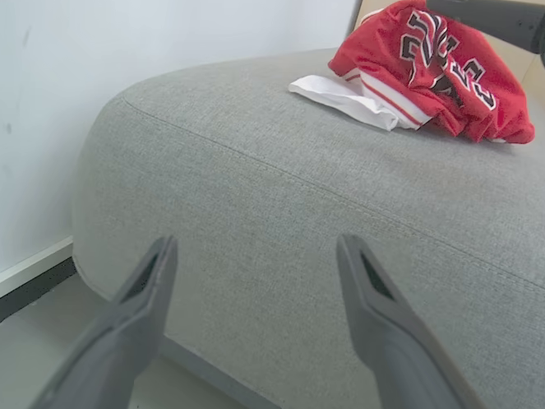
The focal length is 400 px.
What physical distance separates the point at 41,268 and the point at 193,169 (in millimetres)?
312

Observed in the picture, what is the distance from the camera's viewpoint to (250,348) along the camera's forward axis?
37.5cm

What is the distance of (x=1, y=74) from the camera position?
1.232 ft

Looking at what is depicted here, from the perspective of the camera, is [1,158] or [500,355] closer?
[500,355]

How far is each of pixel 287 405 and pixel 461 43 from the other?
1.245 ft

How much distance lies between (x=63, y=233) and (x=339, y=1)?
0.91 metres

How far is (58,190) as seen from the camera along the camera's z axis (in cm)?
51.3

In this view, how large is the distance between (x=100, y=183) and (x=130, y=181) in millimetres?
37

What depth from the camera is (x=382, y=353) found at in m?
0.08

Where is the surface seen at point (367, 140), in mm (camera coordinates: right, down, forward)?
(86, -58, 374)

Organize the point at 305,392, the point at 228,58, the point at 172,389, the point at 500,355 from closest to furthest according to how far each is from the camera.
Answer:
the point at 500,355 < the point at 305,392 < the point at 172,389 < the point at 228,58

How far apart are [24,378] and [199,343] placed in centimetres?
21.8

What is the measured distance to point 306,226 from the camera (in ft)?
1.08

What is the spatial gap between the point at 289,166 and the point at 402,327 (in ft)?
0.88

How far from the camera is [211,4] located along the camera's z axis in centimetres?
64.4

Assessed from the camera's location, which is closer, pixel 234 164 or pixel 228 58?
pixel 234 164

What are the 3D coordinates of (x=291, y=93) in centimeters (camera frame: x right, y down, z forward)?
(1.9, -11.5, 42.3)

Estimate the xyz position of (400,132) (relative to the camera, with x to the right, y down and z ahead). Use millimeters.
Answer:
(122, -69, 396)

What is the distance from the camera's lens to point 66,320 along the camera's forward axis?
1.689 ft

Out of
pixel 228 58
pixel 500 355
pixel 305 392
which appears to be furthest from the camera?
pixel 228 58

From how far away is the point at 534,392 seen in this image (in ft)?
0.95

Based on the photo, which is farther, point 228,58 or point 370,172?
point 228,58

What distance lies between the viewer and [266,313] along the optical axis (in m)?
0.35
